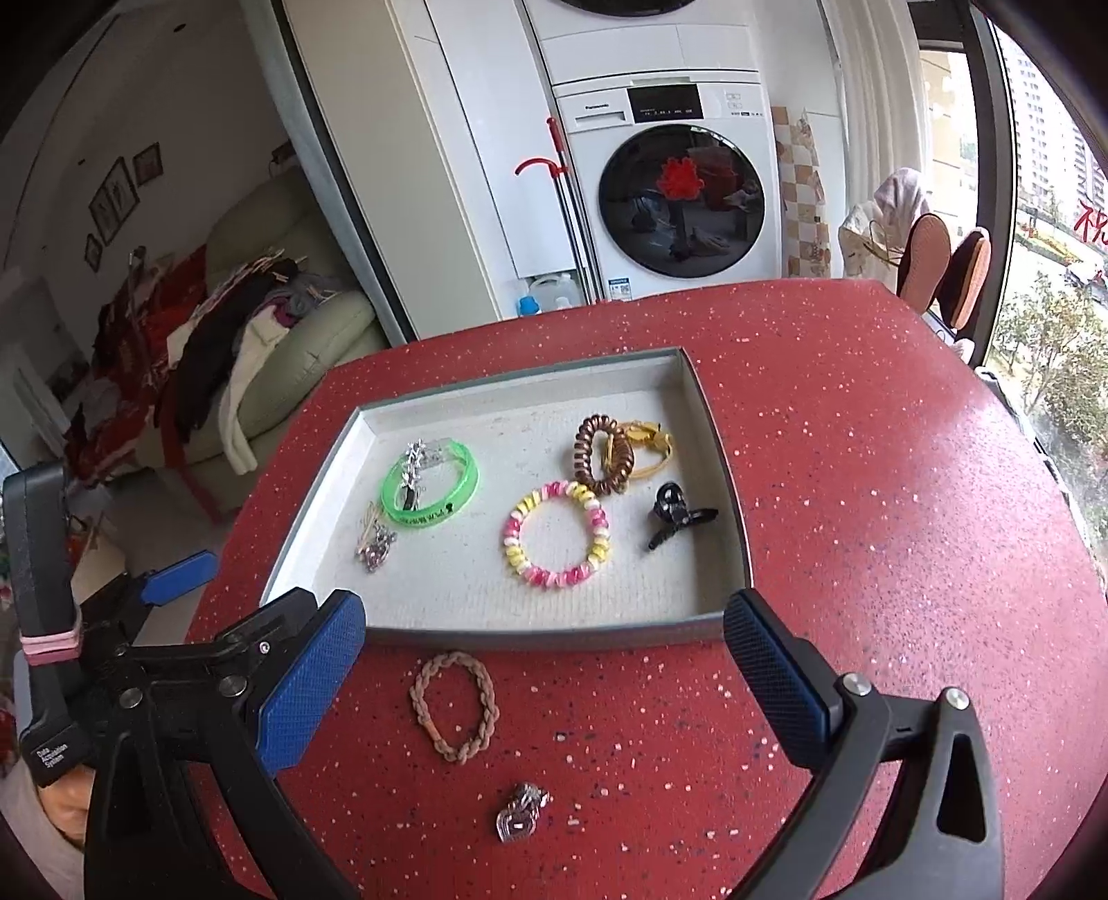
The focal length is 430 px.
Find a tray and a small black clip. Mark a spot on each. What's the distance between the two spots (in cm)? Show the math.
Tray: pixel (444, 588), depth ≈ 24.6 cm
Small black clip: pixel (671, 507), depth ≈ 22.5 cm
Gap across the image ≈ 13.9 cm
Depth gap = 24.6 - 22.5 = 2.1 cm
Distance = √(gap across the image² + depth gap²) = √(13.9² + 2.1²) = 14.1 cm
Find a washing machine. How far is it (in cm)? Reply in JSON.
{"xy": [675, 154], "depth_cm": 88.9}
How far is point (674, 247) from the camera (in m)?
1.104
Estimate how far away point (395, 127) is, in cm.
69.5
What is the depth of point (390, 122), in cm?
68.3
